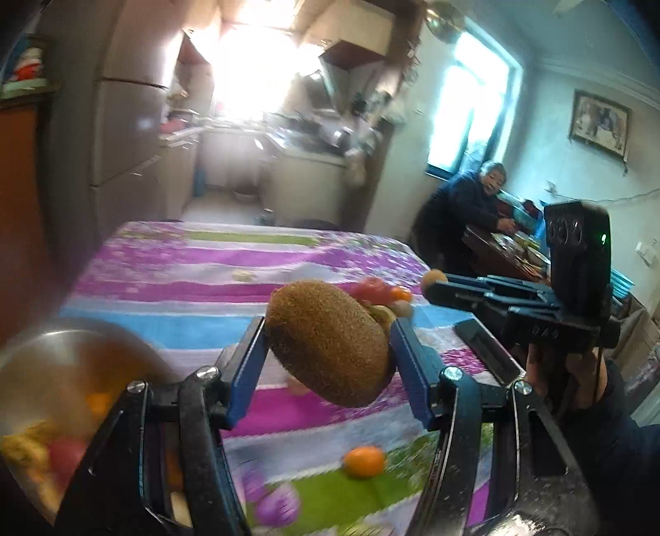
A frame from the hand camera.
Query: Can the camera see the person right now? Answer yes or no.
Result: yes
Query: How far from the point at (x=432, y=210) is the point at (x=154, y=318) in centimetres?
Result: roughly 192 centimetres
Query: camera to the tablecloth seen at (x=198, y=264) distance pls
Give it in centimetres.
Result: roughly 45 centimetres
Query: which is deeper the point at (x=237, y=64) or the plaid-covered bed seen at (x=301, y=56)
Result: This image doesn't seem to have a plaid-covered bed in it.
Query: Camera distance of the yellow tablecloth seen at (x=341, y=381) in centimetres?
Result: I can't tell, because I don't see any yellow tablecloth.
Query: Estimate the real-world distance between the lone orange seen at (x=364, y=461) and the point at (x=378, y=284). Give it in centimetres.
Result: roughly 28 centimetres
